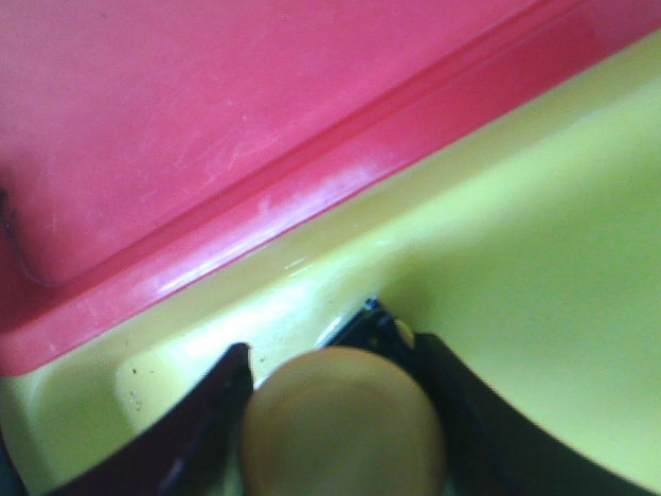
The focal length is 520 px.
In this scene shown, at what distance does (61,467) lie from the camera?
0.587 feet

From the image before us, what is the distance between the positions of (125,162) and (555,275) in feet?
0.495

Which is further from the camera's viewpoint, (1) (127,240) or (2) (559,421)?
(1) (127,240)

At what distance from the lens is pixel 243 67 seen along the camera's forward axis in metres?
0.176

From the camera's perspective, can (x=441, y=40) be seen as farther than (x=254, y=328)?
No

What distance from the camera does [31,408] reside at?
6.92 inches

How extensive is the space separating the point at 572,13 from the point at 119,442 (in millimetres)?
200

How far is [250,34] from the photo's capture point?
17.4 centimetres

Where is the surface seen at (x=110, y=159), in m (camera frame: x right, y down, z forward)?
(-0.080, -0.032, 0.189)

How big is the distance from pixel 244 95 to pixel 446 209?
0.078m

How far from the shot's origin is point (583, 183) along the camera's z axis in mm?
157

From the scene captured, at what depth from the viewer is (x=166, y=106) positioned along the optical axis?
183mm

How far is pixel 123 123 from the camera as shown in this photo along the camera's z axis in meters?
0.187

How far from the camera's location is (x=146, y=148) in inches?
7.32

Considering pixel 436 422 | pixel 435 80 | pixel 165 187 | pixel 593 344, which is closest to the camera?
pixel 436 422

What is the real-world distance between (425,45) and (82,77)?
12.2cm

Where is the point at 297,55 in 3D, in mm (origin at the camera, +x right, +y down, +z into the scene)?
(-11, -63, 171)

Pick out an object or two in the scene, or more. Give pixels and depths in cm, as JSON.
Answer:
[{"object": "yellow tray", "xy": [543, 314], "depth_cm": 16.5}, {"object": "red tray", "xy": [206, 134], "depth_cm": 18.1}, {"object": "yellow push button", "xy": [342, 429], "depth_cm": 9.0}]
